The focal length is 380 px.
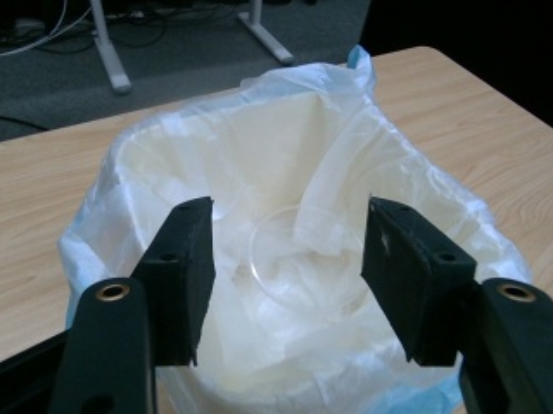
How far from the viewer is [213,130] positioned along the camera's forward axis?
21.9cm

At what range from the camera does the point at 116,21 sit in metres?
1.83

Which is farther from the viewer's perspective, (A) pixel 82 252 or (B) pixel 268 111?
(B) pixel 268 111

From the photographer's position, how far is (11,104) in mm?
1360

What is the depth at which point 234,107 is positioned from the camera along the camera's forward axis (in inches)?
8.83

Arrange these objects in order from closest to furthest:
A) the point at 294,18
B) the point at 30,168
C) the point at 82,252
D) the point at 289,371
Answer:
the point at 289,371
the point at 82,252
the point at 30,168
the point at 294,18

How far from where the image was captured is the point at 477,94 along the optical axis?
21.83 inches

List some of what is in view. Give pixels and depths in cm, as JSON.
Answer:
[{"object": "bag", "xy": [292, 163], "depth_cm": 28.3}]

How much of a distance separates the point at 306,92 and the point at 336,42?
1926mm

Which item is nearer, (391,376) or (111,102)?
(391,376)

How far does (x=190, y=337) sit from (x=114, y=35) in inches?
79.62

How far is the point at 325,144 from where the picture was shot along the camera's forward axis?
0.26 meters

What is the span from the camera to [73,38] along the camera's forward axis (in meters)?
1.69

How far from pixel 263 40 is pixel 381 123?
1784 millimetres

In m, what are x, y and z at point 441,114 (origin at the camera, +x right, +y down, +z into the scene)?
(0.217, -0.122, 0.509)

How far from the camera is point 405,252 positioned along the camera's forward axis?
84 millimetres

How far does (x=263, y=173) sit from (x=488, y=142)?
1.134 feet

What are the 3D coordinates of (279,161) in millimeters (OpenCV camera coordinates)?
(1, -34, 277)
